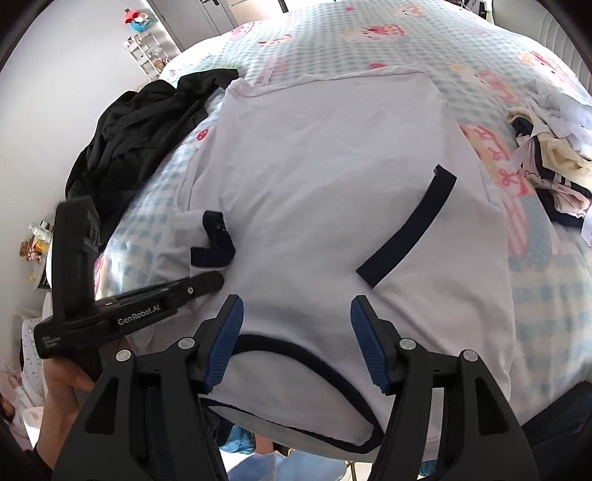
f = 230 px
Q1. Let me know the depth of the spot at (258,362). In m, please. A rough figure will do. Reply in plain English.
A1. 0.16 meters from the camera.

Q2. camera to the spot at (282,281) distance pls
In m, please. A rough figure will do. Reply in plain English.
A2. Close to 0.18 meters.

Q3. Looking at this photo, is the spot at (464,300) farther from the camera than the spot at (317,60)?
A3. no

